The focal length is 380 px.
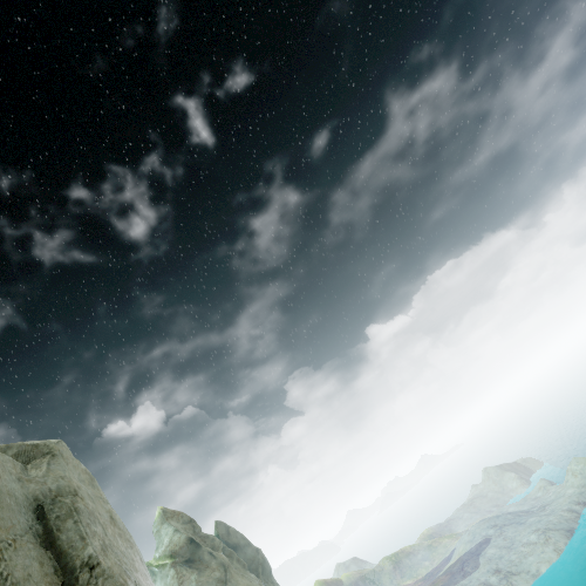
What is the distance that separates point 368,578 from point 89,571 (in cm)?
7400

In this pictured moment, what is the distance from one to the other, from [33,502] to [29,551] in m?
1.94

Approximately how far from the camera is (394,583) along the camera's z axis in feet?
205

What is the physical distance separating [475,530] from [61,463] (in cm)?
6176

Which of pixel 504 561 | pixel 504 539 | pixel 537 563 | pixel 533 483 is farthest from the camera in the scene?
pixel 533 483

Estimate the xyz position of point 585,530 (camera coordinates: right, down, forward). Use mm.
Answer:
(34565, 28608, 44113)

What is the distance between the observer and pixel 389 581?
62.9 metres

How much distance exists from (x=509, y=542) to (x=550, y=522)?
5582 millimetres

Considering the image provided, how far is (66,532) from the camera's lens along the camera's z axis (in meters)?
10.2

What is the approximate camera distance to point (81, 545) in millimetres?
10094

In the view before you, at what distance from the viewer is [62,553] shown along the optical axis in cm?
977

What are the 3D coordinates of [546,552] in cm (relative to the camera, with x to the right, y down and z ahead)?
(2874, 2994, 4184)

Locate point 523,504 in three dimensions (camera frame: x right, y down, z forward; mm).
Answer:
(39202, 36829, 63454)

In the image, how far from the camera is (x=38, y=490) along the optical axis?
11.1 meters

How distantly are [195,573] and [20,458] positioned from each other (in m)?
46.5

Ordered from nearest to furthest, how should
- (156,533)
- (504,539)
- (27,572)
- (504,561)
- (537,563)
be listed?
(27,572) → (537,563) → (504,561) → (504,539) → (156,533)

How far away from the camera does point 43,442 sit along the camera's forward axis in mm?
13895

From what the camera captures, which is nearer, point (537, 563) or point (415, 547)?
point (537, 563)

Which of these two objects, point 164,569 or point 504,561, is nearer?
point 504,561

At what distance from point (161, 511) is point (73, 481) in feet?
176

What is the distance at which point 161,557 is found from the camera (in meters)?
50.0

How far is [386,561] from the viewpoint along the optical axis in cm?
6651

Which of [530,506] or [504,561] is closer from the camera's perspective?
[504,561]
